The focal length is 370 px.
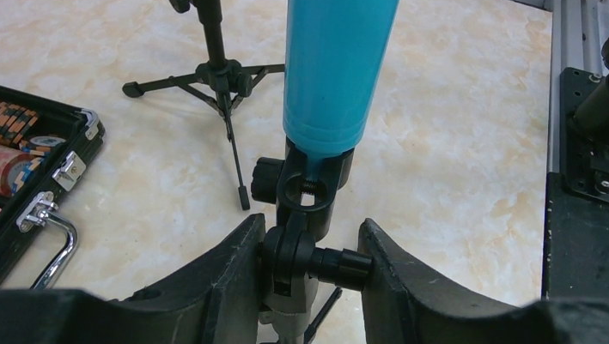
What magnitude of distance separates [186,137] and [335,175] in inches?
10.96

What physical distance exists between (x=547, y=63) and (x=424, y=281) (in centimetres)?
53.0

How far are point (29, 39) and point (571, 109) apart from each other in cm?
64.4

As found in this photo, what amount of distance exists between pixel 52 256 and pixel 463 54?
19.93 inches

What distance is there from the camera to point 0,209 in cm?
30.0

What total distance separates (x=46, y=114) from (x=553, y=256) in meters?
0.49

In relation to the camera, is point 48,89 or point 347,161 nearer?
point 347,161

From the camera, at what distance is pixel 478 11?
1.774 feet

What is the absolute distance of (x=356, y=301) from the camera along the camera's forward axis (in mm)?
301

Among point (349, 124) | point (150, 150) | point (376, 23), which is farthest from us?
point (150, 150)

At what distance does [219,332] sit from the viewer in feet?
0.24

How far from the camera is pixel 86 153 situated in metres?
0.34

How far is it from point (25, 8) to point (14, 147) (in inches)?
10.10

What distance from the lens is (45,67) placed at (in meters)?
0.42

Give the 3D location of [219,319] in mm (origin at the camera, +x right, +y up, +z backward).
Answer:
(-17, -29, -72)

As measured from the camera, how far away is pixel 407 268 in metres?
0.09

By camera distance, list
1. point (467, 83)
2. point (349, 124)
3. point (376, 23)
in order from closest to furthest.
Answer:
point (376, 23), point (349, 124), point (467, 83)

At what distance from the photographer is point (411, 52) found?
480mm

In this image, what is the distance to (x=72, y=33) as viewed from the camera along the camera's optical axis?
0.46m

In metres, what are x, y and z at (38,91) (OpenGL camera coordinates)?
(-0.286, 0.087, -0.400)

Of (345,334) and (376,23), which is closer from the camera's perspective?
(376,23)

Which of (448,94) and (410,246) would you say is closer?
(410,246)

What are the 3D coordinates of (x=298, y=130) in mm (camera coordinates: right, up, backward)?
(-2, 15, -132)
